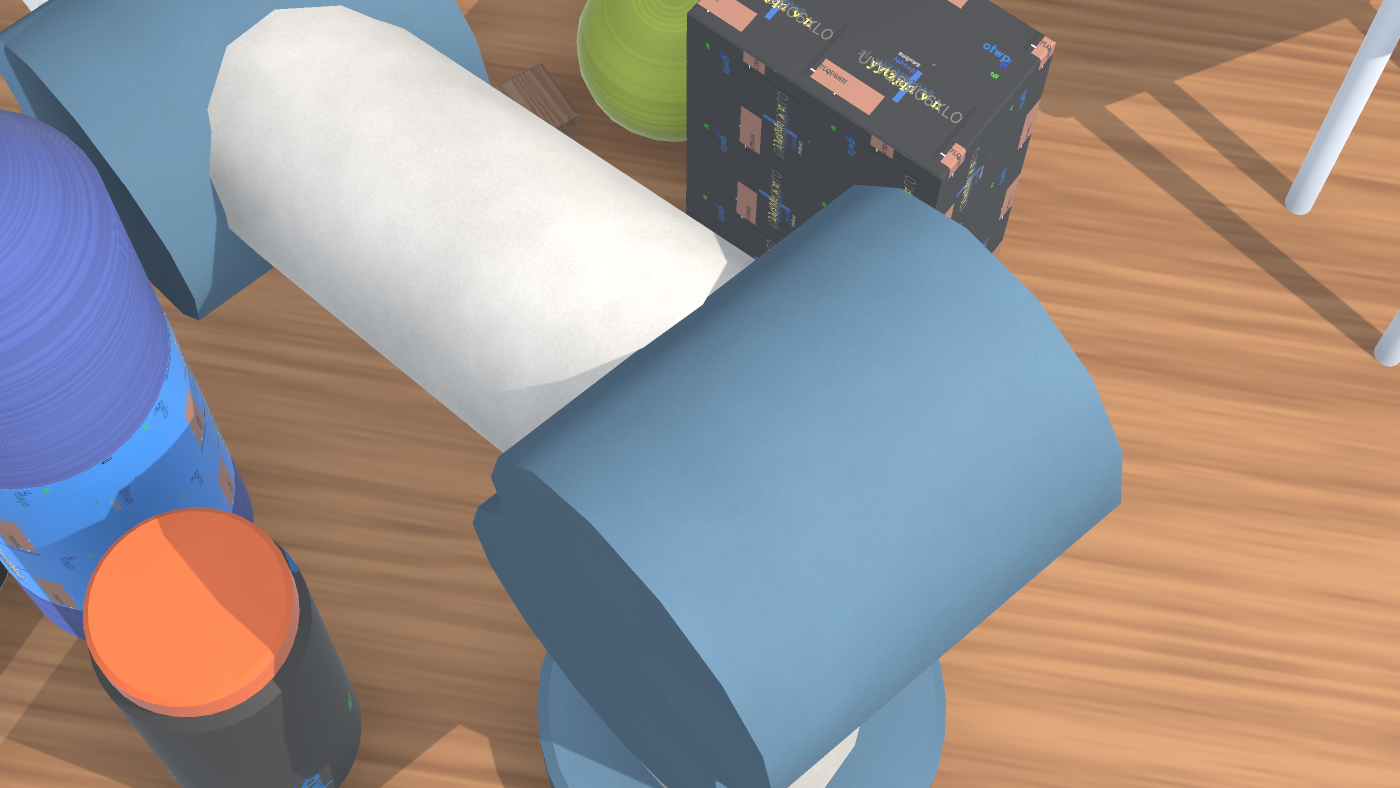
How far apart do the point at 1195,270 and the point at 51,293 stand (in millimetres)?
466

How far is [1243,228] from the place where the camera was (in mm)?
911

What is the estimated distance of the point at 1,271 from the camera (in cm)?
61.2

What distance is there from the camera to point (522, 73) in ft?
3.014

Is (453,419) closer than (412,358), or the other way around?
(412,358)

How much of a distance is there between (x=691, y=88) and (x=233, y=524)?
228mm

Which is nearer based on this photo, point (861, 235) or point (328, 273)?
point (861, 235)

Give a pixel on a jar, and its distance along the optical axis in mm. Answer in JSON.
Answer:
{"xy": [220, 655], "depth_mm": 683}

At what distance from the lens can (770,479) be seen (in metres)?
0.526

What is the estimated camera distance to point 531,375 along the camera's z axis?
0.591m

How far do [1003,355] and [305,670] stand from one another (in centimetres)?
27.5

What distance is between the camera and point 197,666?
681mm

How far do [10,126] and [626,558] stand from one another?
0.232 m

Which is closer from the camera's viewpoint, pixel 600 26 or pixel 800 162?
pixel 800 162

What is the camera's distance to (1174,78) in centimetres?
94.0

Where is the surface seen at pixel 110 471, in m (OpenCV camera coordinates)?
(-0.182, 0.024, 0.707)

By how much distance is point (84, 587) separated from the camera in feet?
2.548

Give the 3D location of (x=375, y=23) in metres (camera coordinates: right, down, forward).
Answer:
(-0.099, -0.113, 0.695)
